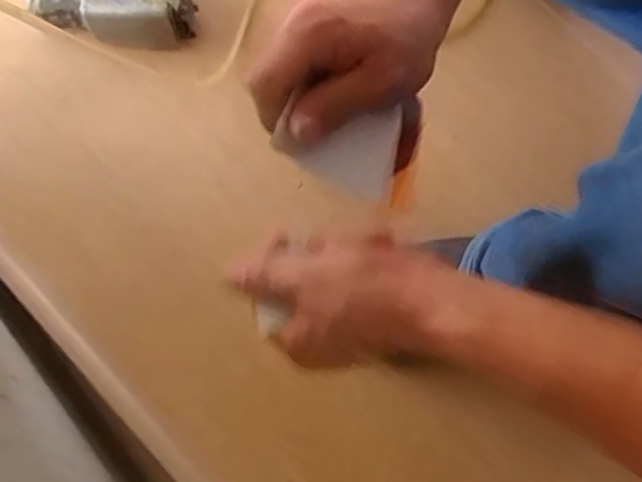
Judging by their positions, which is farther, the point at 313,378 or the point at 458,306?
the point at 313,378

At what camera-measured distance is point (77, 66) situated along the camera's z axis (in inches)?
30.35

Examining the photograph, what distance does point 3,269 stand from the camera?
0.630 meters

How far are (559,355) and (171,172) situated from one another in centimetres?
49.1

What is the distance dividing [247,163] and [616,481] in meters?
0.472

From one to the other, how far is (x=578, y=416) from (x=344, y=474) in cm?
33.9

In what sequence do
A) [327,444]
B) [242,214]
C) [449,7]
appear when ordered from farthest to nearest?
[242,214] > [327,444] > [449,7]

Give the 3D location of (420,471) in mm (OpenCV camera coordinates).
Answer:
(92, 208, 607)

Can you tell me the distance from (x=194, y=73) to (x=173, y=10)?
0.226 ft

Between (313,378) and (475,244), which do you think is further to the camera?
(313,378)

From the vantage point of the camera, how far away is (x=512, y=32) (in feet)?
2.530

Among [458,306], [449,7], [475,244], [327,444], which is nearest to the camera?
[458,306]

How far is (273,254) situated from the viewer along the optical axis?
15.91 inches

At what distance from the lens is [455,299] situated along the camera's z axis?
1.131 feet

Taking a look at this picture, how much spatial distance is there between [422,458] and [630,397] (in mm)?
340

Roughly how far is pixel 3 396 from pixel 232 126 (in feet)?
1.209

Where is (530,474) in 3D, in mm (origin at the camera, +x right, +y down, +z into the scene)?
(194, 213, 604)

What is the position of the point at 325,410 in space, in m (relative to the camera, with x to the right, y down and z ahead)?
(0.007, 0.158, 0.636)

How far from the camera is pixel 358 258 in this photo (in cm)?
36.4

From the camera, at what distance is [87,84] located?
2.492 ft

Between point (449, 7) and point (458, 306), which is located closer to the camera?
point (458, 306)

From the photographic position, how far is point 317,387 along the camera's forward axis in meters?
0.646

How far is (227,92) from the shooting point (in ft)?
2.368
